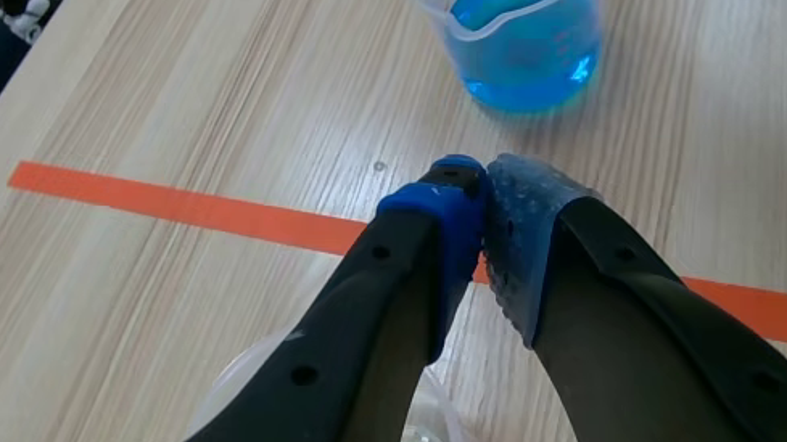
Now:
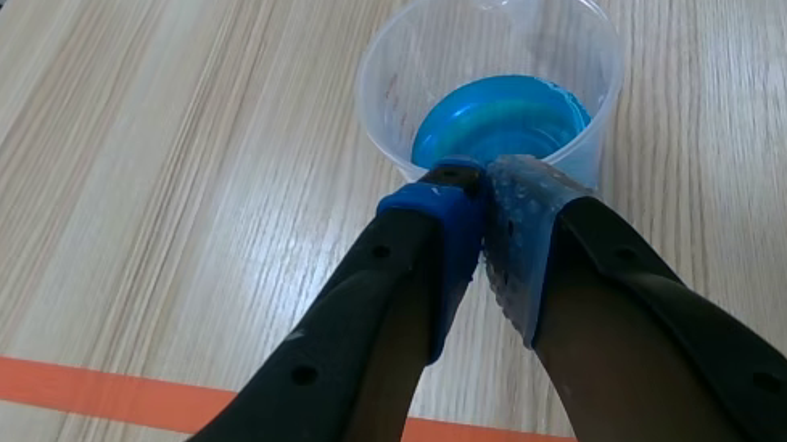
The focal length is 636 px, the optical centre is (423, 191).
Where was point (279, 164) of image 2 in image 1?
[339, 40]
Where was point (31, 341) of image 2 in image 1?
[133, 167]
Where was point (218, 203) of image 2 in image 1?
[287, 68]
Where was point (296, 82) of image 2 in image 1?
out of view
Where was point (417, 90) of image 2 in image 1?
out of view
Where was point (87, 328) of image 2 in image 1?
[177, 159]
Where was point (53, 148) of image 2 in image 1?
[158, 23]
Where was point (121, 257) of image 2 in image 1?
[206, 107]
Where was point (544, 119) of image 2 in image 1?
hidden
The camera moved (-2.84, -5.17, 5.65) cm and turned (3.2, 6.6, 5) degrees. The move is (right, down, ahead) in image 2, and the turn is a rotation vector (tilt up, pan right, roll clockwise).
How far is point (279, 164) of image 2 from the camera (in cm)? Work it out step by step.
Match in image 1: (339, 40)
Lens distortion: small
Without the rotation = (339, 40) rotated by (-3.2, -6.6, -5) degrees = (253, 85)
Disparity in y = 85 - 164 = -79 px
Pixels from centre = 85 - 191 = -106 px
Depth = (focal length × move down - pixels from centre × move ahead) / disparity = (636 × (-5.17) - (-106) × 5.65) / (-79) = (-3288.12 - (-598.9)) / (-79) = -2689.22 / (-79) = 34.0 cm
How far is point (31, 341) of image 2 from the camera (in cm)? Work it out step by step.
Match in image 1: (133, 167)
Lens distortion: small
Without the rotation = (133, 167) rotated by (-3.2, -6.6, -5) degrees = (40, 232)
Disparity in y = 232 - 341 = -109 px
Pixels from centre = 232 - 191 = 41 px
Depth = (focal length × move down - pixels from centre × move ahead) / disparity = (636 × (-5.17) - 41 × 5.65) / (-109) = (-3288.12 - 231.65) / (-109) = -3519.77 / (-109) = 32.3 cm
